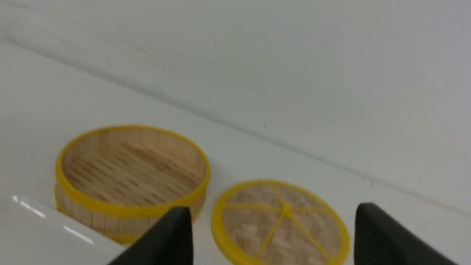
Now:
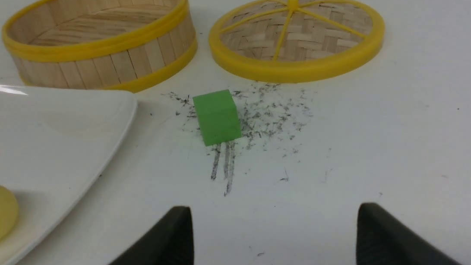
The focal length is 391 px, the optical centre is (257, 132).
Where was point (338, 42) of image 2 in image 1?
[309, 259]
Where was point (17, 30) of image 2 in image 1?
[69, 155]
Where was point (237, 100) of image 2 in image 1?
out of view
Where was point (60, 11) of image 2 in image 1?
[106, 138]
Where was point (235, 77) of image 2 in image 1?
[222, 258]
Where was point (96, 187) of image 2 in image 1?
out of view
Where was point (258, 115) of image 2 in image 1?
out of view
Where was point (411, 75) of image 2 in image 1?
out of view
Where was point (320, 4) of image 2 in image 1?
[307, 212]
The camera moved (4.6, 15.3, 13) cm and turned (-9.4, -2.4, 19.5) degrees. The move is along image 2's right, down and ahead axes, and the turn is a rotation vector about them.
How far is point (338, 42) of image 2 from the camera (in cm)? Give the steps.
Match in image 1: (309, 259)
Lens distortion: small
With the camera's turn undone = (309, 259) rotated by (9.4, 2.4, -19.5) degrees = (351, 167)
Shift in y = 167 − 42 = 125 px
Pixels from centre = 167 − 132 = 35 px
Depth = (focal length × move down − pixels from centre × move ahead) ÷ shift = (391 × 15.3 − 35 × 13) ÷ 125 = (5982.3 − 455) ÷ 125 = 5527.3 ÷ 125 = 44.2 cm
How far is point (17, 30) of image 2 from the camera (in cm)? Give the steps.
Match in image 1: (69, 155)
Lens distortion: small
With the camera's turn undone = (69, 155) rotated by (9.4, 2.4, -19.5) degrees = (97, 149)
Shift in y = 149 − 30 = 119 px
Pixels from centre = 149 − 132 = 17 px
Depth = (focal length × move down − pixels from centre × move ahead) ÷ shift = (391 × 15.3 − 17 × 13) ÷ 119 = (5982.3 − 221) ÷ 119 = 5761.3 ÷ 119 = 48.4 cm
